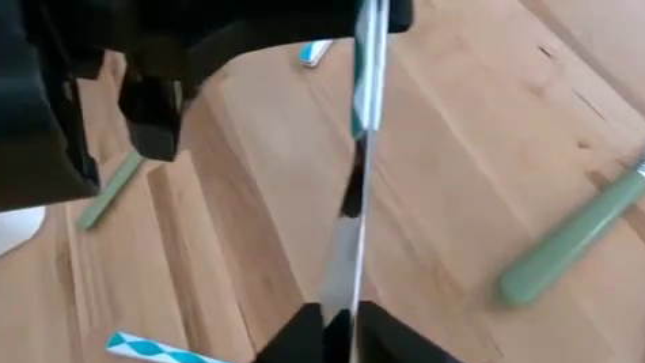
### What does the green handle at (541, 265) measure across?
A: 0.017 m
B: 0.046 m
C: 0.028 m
A

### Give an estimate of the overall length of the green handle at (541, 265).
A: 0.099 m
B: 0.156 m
A

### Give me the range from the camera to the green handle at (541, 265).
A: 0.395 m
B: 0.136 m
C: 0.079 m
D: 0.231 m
D

